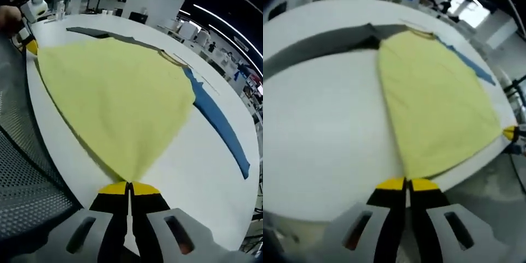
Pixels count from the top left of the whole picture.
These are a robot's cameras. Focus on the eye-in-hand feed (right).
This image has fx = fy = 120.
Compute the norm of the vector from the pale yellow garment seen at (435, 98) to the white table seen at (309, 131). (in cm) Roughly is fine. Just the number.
20
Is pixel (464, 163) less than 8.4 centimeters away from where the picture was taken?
Nope
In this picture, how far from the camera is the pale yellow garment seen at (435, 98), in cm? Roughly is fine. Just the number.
19
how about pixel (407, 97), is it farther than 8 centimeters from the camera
Yep
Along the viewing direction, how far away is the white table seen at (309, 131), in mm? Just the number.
114
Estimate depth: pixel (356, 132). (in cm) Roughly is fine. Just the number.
13
